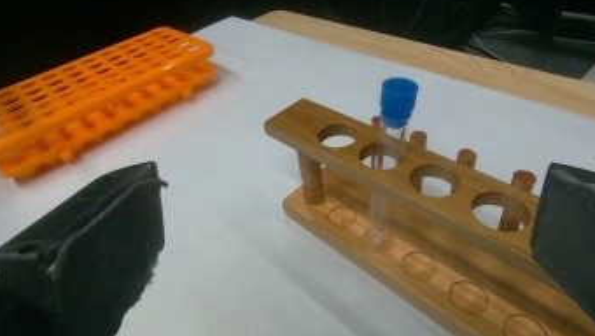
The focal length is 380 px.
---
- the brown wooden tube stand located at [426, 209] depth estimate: 6.5 inches
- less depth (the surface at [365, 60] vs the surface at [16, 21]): the surface at [365, 60]
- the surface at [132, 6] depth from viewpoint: 40.6 inches
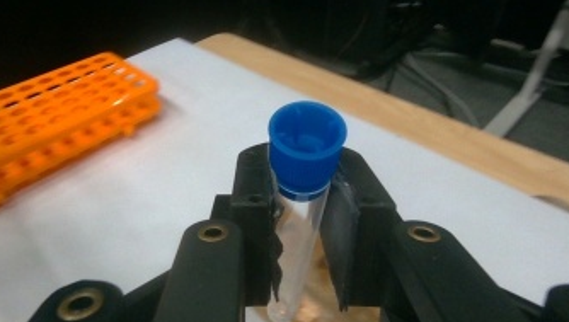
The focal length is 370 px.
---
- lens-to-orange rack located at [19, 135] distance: 12.9 inches
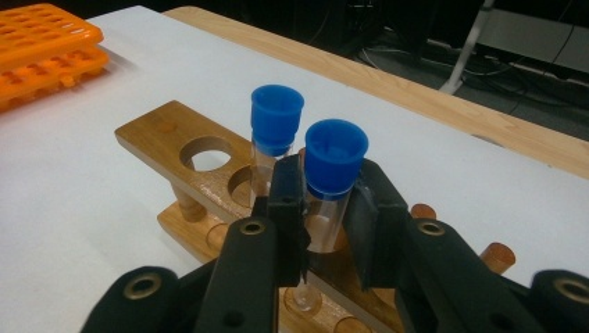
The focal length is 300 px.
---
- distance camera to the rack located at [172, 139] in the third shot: 5.4 inches
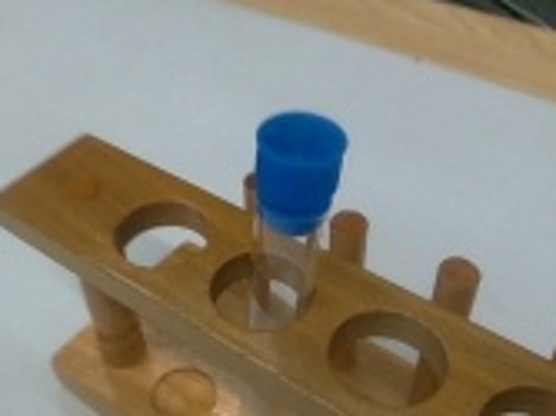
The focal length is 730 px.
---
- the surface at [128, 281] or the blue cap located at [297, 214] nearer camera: the blue cap located at [297, 214]
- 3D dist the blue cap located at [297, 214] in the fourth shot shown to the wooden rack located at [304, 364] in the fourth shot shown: 1.2 inches
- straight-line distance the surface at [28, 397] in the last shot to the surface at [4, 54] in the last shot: 9.2 inches
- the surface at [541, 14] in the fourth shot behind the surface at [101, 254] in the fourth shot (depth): 59.8 inches
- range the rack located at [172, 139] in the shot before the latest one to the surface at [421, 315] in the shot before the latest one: 4.6 inches
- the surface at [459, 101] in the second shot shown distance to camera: 63.7 inches
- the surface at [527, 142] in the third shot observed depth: 12.2 inches
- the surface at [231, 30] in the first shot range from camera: 23.0 inches
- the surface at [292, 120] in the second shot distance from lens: 2.8 inches
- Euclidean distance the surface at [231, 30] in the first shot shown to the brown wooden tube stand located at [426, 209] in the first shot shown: 19.9 inches
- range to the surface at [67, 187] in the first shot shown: 13.8 inches
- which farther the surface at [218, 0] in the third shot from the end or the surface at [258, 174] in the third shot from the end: the surface at [218, 0] in the third shot from the end
